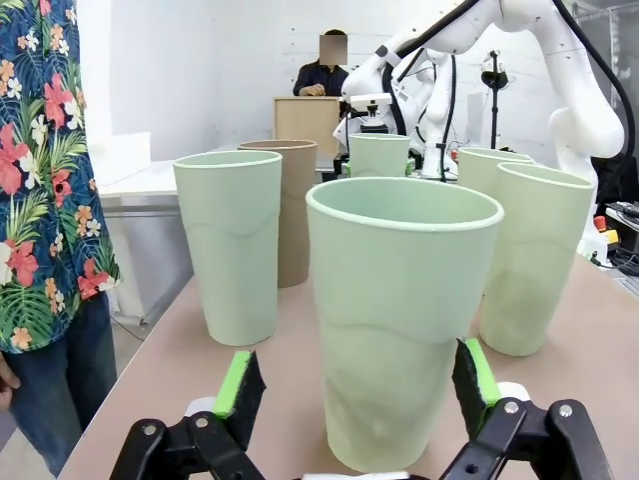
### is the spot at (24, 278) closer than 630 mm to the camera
yes

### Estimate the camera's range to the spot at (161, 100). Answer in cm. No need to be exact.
202 cm

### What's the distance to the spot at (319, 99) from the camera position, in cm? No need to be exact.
211 cm

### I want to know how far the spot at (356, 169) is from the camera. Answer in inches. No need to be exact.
20 in

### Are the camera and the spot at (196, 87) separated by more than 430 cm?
no

